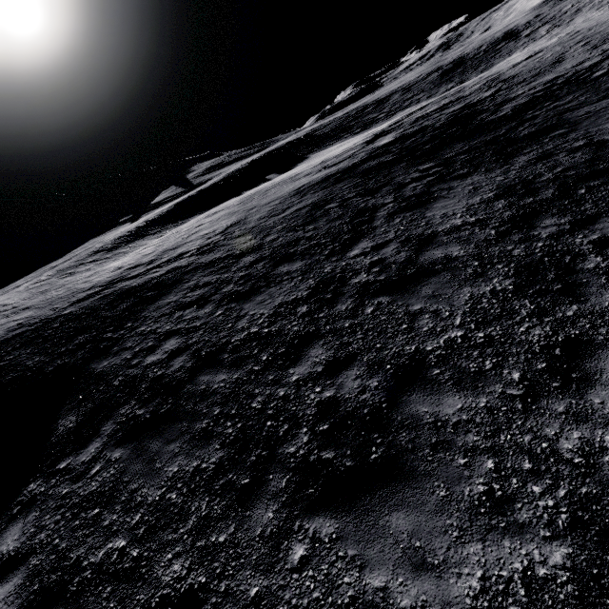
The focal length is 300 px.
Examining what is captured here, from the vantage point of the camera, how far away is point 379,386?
4699 mm

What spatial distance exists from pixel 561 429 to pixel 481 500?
1262 millimetres

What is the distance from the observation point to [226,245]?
12516 millimetres

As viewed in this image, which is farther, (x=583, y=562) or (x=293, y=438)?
(x=293, y=438)

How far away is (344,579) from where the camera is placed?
311 cm

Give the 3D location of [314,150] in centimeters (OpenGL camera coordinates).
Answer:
(112, 1729, -3425)

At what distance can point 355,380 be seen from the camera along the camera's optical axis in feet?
16.2

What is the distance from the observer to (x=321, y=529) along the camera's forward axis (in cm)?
352

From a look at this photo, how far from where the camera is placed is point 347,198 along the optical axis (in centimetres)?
1202

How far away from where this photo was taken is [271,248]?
34.9 ft

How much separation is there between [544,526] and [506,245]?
522 cm

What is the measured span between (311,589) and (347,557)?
472 mm

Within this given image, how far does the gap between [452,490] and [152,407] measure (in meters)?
5.43

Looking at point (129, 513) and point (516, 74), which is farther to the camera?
point (516, 74)

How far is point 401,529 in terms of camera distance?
326cm

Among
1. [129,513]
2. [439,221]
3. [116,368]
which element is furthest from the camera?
[439,221]

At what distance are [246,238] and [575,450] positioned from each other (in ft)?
37.1

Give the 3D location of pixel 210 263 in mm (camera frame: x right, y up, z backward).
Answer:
(-3540, 1563, -11500)

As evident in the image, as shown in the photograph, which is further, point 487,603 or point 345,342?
point 345,342

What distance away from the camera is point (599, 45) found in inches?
614

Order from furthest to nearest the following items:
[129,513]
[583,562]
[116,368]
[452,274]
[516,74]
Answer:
[516,74], [116,368], [452,274], [129,513], [583,562]

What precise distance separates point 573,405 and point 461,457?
4.82 ft

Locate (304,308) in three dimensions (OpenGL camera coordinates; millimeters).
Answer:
(-11, -98, -6988)
